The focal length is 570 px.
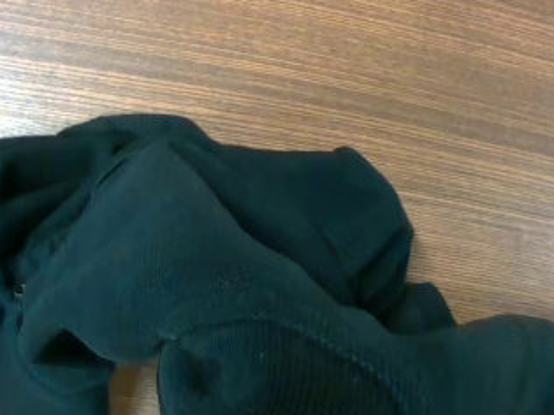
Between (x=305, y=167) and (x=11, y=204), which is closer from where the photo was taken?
(x=11, y=204)

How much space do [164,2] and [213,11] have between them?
0.03 m

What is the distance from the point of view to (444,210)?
343mm

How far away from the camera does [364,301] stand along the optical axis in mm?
300

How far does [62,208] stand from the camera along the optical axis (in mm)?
276

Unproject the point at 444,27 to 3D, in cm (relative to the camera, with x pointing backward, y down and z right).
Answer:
(-36.7, -11.6, 10.7)

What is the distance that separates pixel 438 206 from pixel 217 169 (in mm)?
140

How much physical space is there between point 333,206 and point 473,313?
4.35 inches

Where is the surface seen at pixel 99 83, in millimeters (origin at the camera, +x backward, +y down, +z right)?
(-328, -71, -102)

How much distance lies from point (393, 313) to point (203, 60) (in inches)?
7.18

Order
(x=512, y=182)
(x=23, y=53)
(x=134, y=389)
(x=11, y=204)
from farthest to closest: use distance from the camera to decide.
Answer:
1. (x=512, y=182)
2. (x=23, y=53)
3. (x=134, y=389)
4. (x=11, y=204)

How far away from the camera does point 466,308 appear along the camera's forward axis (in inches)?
13.14

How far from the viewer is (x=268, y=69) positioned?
344 mm

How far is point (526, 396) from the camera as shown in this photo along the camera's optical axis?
0.798 feet

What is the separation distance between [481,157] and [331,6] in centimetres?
13.2

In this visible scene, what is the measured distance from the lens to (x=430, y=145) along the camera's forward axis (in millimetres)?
350

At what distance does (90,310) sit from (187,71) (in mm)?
187

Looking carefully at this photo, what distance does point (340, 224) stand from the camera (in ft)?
0.99

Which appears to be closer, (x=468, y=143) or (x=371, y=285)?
(x=371, y=285)

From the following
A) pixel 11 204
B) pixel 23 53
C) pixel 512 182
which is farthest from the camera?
pixel 512 182

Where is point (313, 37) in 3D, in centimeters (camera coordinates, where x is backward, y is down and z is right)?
(-35.2, -10.4, 2.3)

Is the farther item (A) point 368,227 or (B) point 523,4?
(B) point 523,4

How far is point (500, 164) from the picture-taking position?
35.4 cm
